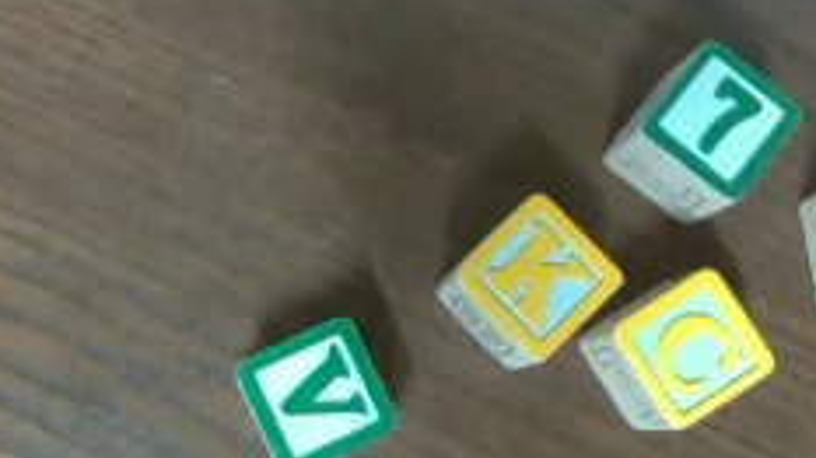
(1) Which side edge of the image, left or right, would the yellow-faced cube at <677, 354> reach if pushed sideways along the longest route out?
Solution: Left
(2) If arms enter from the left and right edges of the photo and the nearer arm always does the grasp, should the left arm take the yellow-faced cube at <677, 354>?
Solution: No
